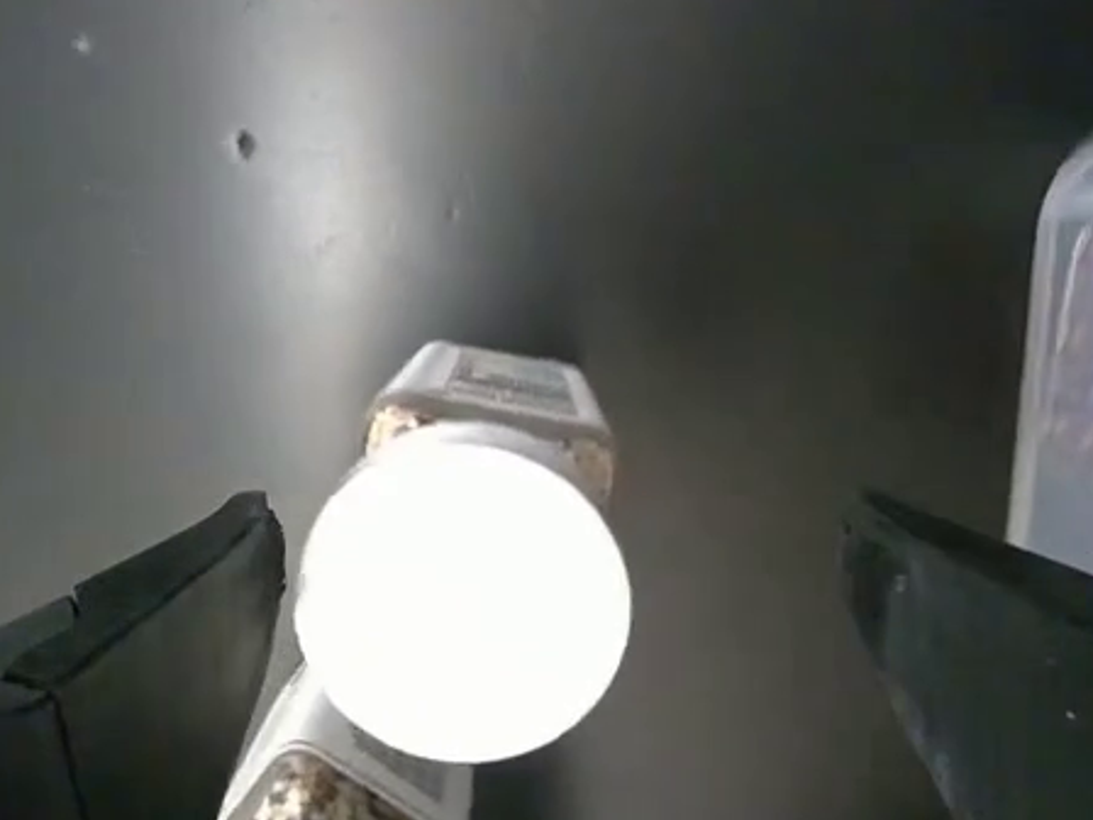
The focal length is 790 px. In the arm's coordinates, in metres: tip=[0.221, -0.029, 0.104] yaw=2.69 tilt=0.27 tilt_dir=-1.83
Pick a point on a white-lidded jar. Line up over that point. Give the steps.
White-lidded jar: at (462, 589)
Spot straight below the gripper: (556, 499)
Gap right in the picture: about -0.016 m
Gap up in the picture: about -0.015 m
Picture right, in the arm's axes = (cos(yaw), sin(yaw)) = (cos(2.69), sin(2.69)) = (-0.900, 0.436)
Picture up, in the arm's axes = (-sin(yaw), cos(yaw)) = (-0.436, -0.900)
Move = gap right * picture right + gap up * picture up = -0.016 * (-0.900, 0.436) + (-0.015) * (-0.436, -0.900) = (0.021, 0.007) m
New position = tip + move = (0.221, -0.029) + (0.021, 0.007) = (0.242, -0.022) m
Length of the move = sqrt(0.021^2 + 0.007^2) = 0.022 m
Lined up to begin with (within 0.02 m)? 0.022 >= 0.02, so no
